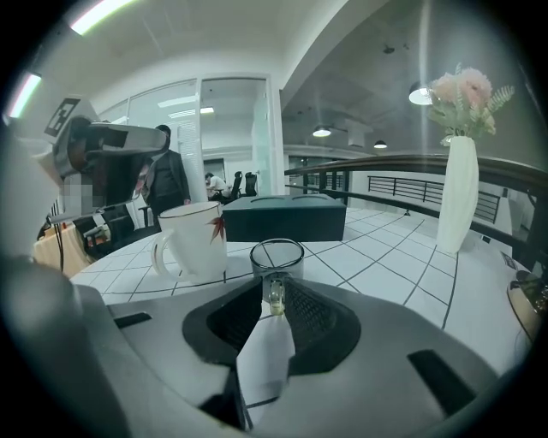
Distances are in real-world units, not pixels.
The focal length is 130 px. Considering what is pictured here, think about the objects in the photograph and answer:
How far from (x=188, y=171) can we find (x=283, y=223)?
1.66 m

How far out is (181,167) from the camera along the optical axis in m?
1.18

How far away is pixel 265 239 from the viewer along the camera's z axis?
0.780 ft

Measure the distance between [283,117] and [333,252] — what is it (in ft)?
15.16

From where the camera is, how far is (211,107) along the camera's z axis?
2.35m

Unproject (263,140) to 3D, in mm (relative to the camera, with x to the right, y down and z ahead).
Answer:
(-171, -1152, 1763)

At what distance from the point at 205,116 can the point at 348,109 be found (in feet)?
14.65

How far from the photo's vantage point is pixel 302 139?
13.084ft

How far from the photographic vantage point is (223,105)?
9.412 ft

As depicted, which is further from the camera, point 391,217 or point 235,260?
point 391,217

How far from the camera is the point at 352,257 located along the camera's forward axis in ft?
0.56

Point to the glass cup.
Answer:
[276, 257]

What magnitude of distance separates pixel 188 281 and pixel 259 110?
93.42 inches

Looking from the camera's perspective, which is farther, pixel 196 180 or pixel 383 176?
pixel 383 176

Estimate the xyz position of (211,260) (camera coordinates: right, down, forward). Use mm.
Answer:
(-75, 51, 141)

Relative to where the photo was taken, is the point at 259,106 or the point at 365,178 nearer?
the point at 259,106

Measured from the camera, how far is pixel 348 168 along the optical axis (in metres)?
0.76

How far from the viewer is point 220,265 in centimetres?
15.3
